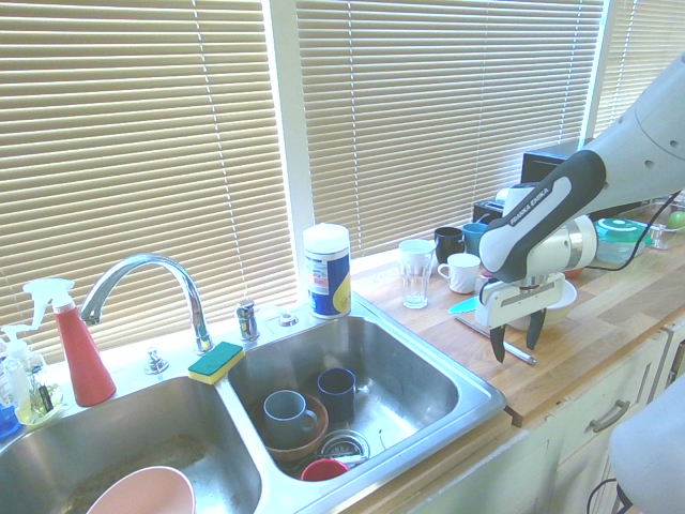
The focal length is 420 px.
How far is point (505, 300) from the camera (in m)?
0.772
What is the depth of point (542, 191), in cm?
54.6
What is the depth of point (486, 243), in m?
0.652
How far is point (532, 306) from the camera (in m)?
0.806
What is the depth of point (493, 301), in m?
0.754
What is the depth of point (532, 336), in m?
0.860
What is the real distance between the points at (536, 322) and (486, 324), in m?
0.145
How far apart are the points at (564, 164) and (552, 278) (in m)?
0.340
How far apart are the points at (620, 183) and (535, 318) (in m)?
0.428
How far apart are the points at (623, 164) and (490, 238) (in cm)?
21.1
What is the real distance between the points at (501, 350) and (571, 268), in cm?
23.6
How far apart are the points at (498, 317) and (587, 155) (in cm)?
36.3
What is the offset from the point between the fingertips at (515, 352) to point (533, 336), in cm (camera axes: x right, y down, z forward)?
3.7, -3.3, 0.0
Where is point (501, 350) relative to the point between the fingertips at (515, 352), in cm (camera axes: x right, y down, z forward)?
-4.3, -1.3, -4.0
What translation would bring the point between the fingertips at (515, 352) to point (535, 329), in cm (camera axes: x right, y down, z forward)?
3.7, -4.9, -1.0
